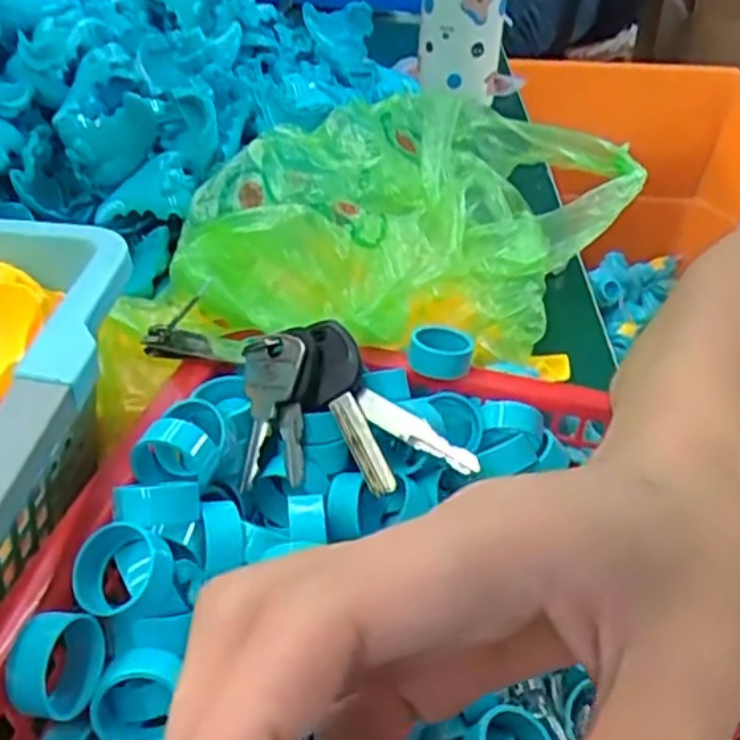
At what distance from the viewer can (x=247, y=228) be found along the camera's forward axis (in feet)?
1.006

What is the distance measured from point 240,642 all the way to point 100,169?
0.394m

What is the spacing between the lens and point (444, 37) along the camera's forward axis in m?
0.673

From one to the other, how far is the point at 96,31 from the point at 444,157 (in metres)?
0.243

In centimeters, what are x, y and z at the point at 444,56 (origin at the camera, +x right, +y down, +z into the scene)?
(6.5, -27.0, 67.8)

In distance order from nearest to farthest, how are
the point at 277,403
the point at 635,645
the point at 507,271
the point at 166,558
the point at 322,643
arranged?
the point at 322,643 < the point at 635,645 < the point at 166,558 < the point at 277,403 < the point at 507,271

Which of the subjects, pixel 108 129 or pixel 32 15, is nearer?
pixel 108 129

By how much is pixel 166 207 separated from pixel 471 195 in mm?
170

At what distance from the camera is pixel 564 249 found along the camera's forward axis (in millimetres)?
445

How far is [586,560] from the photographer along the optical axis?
0.136 metres

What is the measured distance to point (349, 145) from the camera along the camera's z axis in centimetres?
41.7

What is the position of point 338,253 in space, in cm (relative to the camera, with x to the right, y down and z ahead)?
(-1.2, -4.6, 31.2)

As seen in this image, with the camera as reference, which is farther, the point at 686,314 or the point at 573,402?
the point at 573,402

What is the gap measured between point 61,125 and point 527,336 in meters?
0.284

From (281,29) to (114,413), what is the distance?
1.513ft

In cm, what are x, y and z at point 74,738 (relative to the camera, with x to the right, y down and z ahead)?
(-7.6, 9.5, 20.4)

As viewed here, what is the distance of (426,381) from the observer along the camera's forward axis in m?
0.306

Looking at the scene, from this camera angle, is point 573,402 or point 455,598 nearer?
point 455,598

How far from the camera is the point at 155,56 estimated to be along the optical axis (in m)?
0.533

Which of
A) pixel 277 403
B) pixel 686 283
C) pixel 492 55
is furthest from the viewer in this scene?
pixel 492 55

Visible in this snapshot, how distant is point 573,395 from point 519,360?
8.9cm

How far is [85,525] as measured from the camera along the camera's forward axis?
229mm

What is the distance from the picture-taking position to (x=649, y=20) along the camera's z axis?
2.044m
